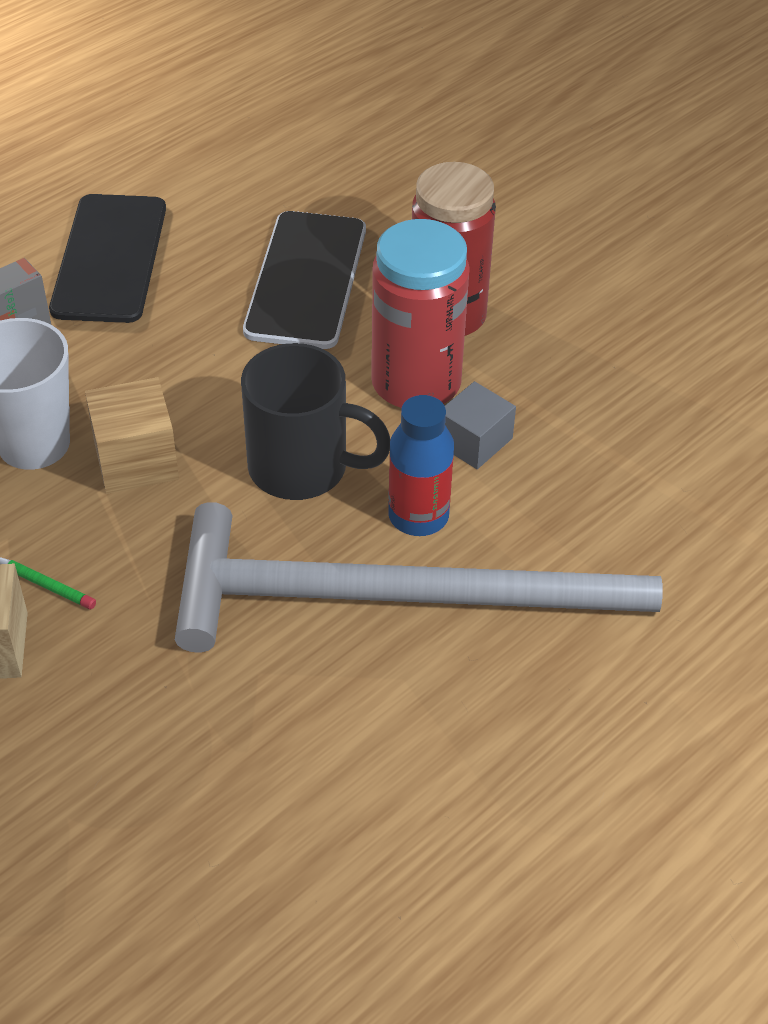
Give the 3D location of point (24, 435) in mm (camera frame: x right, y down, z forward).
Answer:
(-256, -55, 1113)

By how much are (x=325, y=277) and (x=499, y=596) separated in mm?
359

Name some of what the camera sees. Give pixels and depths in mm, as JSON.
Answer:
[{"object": "cube", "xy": [132, 435], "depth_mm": 1098}, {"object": "bottle", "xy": [420, 468], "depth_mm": 1057}]

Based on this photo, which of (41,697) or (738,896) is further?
(41,697)

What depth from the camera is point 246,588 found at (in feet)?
3.471

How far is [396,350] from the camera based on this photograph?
1.144 m

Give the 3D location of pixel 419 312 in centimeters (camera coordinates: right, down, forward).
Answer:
(2.5, -14.2, 111.0)

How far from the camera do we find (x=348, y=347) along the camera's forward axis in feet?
4.059

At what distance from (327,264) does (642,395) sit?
284 millimetres

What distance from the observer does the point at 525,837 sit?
956 mm

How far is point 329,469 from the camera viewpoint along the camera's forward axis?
1.122 meters

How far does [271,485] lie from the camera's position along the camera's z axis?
1126 mm

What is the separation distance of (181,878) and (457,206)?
0.521 m

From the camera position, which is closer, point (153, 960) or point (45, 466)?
point (153, 960)

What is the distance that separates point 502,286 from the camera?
1287 millimetres

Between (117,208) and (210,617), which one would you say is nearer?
(210,617)

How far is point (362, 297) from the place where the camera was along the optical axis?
127.6cm

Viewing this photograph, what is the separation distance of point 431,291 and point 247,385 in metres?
0.146
